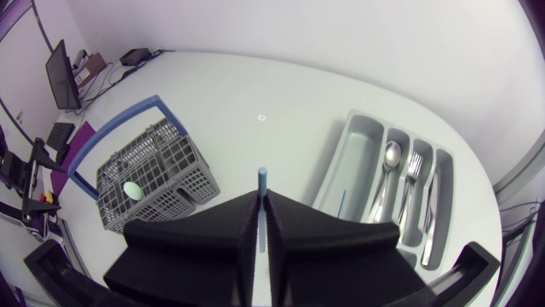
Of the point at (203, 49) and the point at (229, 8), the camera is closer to the point at (229, 8).
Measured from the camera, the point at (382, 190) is 322 mm away.
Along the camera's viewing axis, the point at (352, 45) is 469 mm out.
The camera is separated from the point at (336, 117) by 448 mm.
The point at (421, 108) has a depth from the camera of 433 mm.
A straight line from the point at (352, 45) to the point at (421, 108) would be 285 mm long.
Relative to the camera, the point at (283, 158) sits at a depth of 401 mm.
